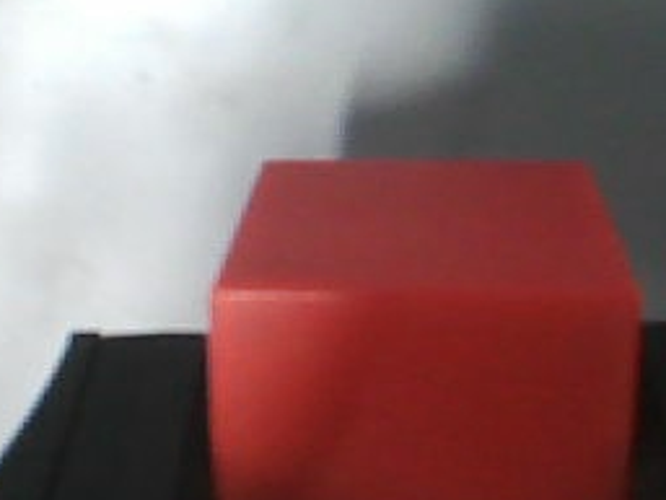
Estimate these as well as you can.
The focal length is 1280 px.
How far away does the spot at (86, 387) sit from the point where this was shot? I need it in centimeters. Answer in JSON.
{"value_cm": 10.6}
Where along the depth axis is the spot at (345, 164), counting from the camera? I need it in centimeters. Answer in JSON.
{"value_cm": 12.9}
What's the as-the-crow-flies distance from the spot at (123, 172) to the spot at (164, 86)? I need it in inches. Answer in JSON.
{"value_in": 0.5}
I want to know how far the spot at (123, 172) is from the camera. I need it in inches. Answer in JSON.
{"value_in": 7.2}
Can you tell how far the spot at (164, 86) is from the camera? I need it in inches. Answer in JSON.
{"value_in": 7.1}
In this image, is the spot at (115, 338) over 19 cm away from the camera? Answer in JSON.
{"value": false}
